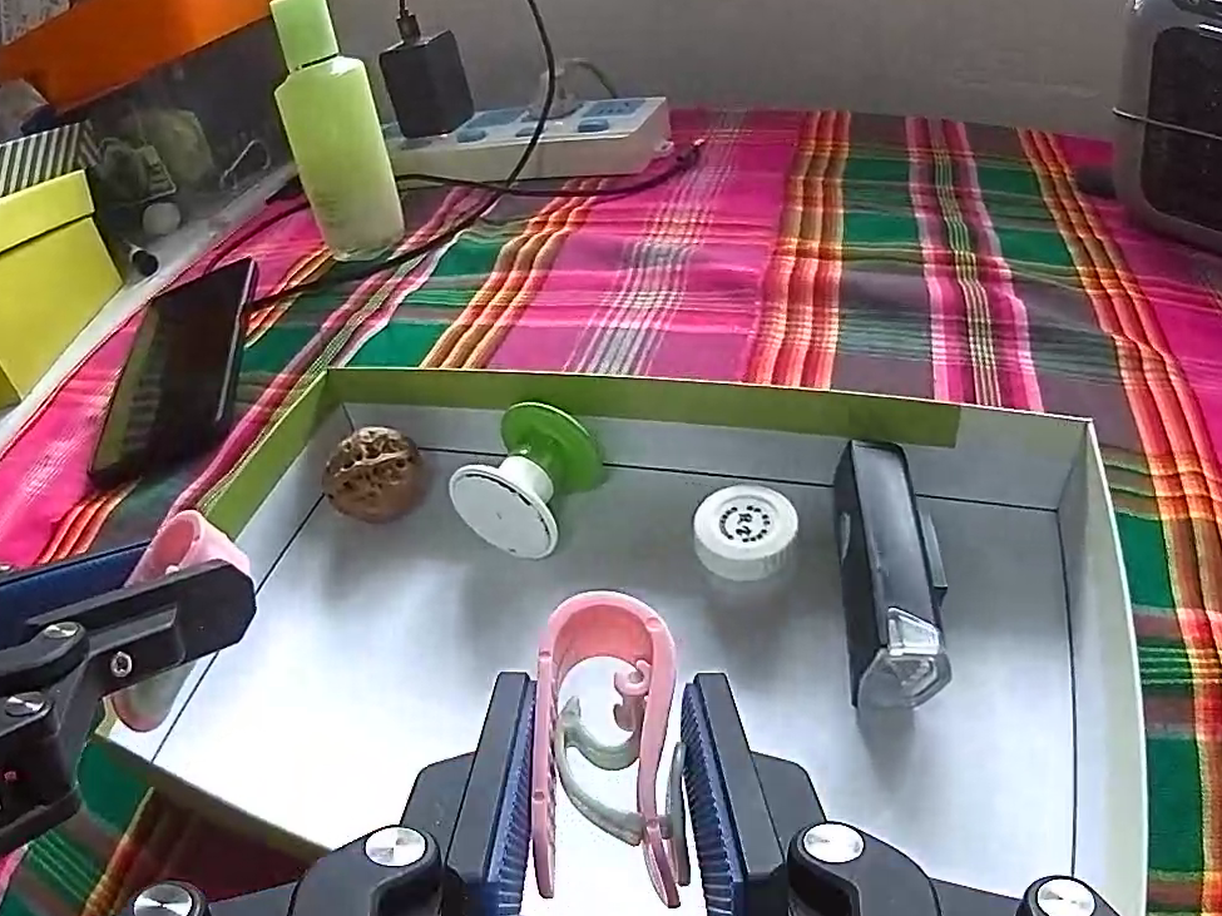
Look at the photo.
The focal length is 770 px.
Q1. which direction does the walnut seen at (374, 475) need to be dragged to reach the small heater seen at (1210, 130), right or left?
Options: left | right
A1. right

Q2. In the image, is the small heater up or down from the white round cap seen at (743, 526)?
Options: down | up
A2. up

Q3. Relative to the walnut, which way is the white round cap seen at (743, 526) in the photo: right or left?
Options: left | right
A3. right

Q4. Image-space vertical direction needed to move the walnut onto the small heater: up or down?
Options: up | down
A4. up

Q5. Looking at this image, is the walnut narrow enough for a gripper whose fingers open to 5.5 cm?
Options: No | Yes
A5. Yes

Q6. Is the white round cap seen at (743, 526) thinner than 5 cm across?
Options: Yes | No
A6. Yes

